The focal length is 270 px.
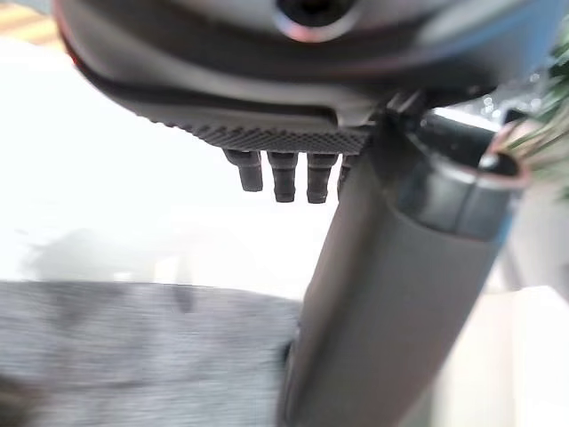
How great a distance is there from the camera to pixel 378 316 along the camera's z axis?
62 millimetres

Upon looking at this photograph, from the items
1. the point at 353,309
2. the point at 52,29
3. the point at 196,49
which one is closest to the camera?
the point at 196,49

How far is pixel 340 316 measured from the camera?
0.068 m

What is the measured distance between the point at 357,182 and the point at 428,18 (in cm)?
3.3

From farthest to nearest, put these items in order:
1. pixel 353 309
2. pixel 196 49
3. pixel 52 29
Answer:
pixel 52 29 > pixel 353 309 > pixel 196 49

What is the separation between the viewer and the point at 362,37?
41mm

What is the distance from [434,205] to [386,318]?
0.028 metres

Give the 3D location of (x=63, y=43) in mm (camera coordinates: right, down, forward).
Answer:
(-42, -33, 48)

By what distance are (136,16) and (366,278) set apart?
0.063 m

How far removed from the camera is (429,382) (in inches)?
2.77

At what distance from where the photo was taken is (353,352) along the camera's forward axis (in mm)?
68

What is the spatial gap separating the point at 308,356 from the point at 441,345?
0.035 metres

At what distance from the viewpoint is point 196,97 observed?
0.052 metres

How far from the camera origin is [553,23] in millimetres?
40

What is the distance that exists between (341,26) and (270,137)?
0.037 m

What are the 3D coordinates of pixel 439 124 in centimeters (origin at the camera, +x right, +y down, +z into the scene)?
(2.9, -2.0, 5.4)

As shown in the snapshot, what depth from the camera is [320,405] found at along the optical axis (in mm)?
78

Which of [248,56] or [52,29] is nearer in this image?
[248,56]

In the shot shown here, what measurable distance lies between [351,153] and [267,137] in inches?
1.15

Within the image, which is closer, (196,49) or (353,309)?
(196,49)

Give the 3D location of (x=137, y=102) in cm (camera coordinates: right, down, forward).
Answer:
(-3.2, -2.5, 5.5)

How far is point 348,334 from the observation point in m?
0.067

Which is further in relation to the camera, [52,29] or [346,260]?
[52,29]
